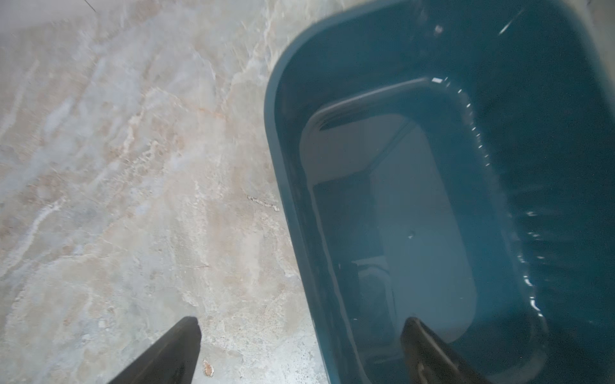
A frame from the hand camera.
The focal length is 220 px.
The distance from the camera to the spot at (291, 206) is 11.2 centimeters.
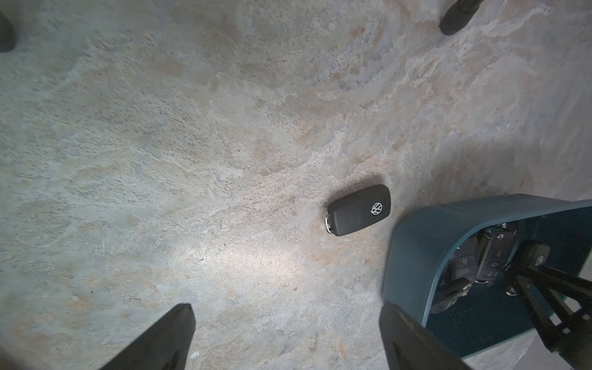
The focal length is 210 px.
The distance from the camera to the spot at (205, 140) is 15.2 centimeters.
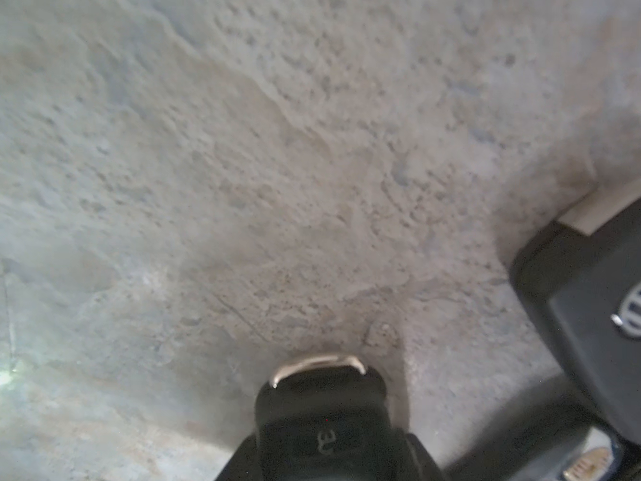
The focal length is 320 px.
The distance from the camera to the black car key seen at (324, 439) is 7.1 centimeters.
